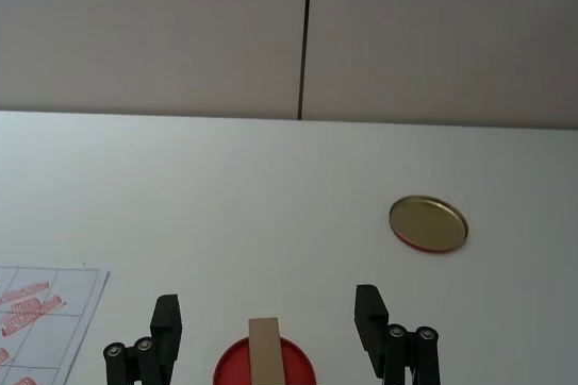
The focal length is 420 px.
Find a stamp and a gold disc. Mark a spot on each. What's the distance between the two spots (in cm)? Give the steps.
Stamp: at (264, 349), depth: about 23.7 cm
Gold disc: at (428, 223), depth: about 34.7 cm
Gap in the image plane: about 15.2 cm
Depth gap = 34.7 - 23.7 = 11.0 cm
Straight-line distance = sqrt(gap in the image plane^2 + depth gap^2) = sqrt(15.2^2 + 11.0^2) = 18.8 cm
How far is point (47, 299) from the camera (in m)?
0.31
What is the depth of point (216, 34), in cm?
40.8
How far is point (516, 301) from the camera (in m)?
0.30
